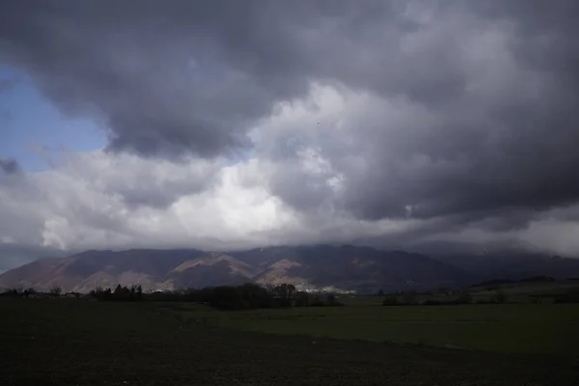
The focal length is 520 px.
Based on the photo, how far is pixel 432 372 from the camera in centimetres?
3356

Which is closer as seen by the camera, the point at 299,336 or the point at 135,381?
the point at 135,381

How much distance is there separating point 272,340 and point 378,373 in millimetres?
32415

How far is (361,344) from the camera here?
193 feet

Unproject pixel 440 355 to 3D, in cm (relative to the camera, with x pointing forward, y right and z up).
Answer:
(4881, 1423, -1532)

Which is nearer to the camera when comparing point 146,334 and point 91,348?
point 91,348

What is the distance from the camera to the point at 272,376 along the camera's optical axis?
27.5 m

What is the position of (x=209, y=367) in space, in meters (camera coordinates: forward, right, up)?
(30.30, -4.66, -10.19)

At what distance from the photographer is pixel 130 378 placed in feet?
77.6

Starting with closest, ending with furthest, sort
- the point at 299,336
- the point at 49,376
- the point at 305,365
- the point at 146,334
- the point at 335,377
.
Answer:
the point at 49,376, the point at 335,377, the point at 305,365, the point at 146,334, the point at 299,336

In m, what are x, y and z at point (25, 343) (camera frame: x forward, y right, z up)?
(36.28, -18.49, -10.51)

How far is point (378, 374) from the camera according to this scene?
30.9m

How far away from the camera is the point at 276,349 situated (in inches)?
1881

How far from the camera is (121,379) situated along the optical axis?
76.3 ft

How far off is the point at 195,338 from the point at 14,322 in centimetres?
1870

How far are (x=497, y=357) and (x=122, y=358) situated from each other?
33935mm

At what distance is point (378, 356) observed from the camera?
45062 mm

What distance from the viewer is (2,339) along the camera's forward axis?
124 ft

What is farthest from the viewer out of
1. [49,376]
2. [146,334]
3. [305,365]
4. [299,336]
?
[299,336]

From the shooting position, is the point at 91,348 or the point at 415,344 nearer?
the point at 91,348

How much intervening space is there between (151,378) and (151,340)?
1013 inches

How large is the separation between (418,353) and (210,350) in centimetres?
2080

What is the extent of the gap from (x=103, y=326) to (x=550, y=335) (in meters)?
58.6
